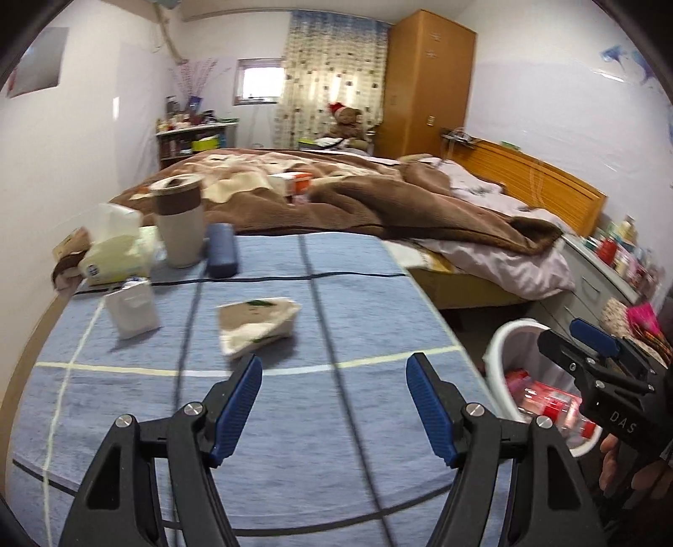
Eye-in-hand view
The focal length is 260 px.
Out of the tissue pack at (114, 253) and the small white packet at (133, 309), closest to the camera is the small white packet.
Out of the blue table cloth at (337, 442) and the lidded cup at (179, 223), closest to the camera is the blue table cloth.
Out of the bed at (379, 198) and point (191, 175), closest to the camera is point (191, 175).
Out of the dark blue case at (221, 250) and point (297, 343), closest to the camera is point (297, 343).
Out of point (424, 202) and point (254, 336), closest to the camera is point (254, 336).
